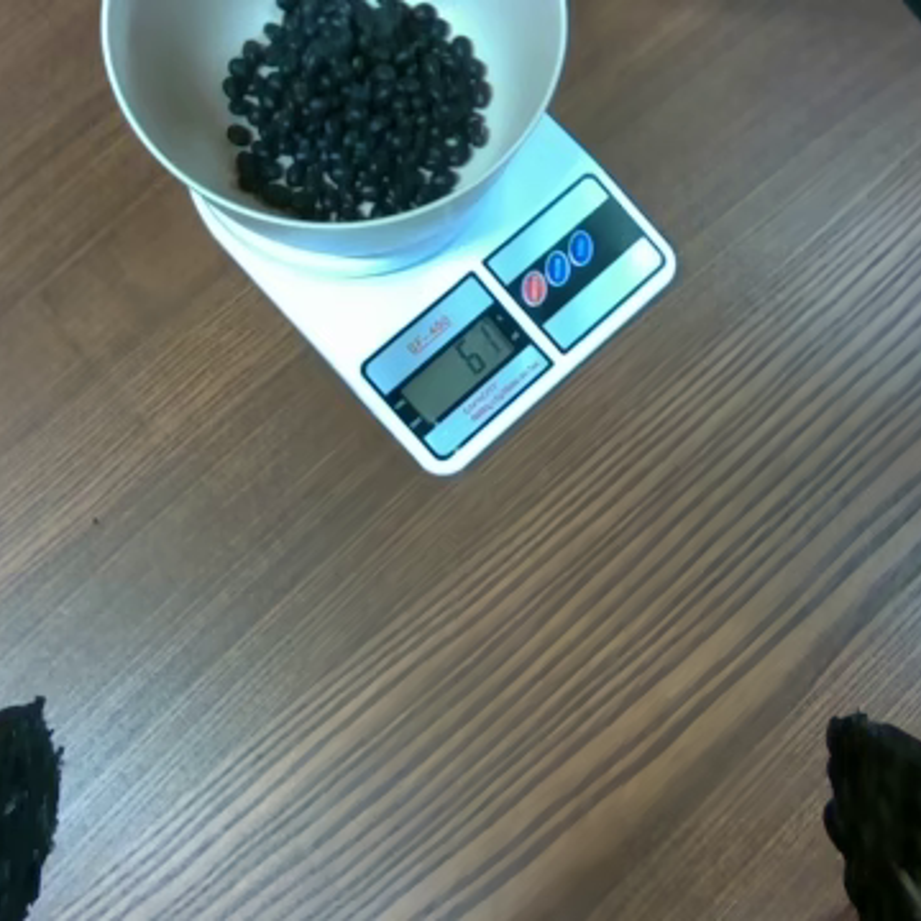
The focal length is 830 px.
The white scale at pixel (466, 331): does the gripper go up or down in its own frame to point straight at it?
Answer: down
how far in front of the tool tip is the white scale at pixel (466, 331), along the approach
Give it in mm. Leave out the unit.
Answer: 282
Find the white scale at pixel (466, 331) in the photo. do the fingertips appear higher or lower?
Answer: lower
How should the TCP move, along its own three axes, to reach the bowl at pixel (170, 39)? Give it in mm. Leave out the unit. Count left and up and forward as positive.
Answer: 116, 79, 298
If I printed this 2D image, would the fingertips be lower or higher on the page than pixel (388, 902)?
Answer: higher
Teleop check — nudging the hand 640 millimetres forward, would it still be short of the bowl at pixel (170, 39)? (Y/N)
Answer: N
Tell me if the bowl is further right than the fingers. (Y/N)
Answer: N
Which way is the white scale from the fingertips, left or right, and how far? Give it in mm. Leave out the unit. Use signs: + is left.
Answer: -2
